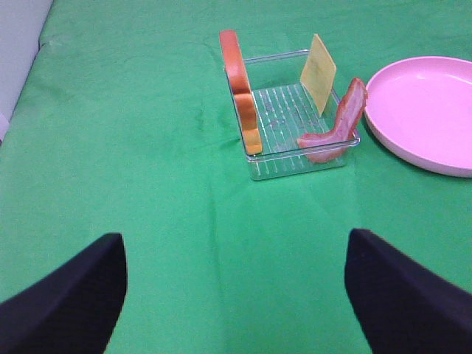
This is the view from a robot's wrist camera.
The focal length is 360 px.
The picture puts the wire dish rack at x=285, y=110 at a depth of 0.526 m.
